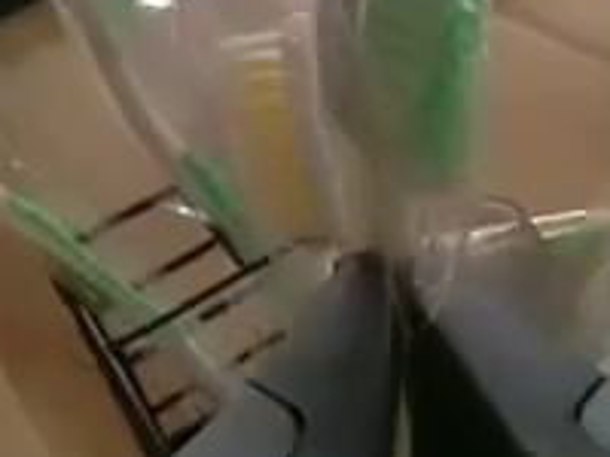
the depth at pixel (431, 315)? That's 8.9 centimeters.
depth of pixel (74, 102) Close to 48.0 centimeters.
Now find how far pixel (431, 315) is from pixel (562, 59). Roughly 35.6 centimeters in a straight line.
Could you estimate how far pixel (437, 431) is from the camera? Maybe 8.7 centimeters.
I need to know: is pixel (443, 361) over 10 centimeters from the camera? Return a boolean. false
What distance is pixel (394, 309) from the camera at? Depth: 9.1 centimeters.
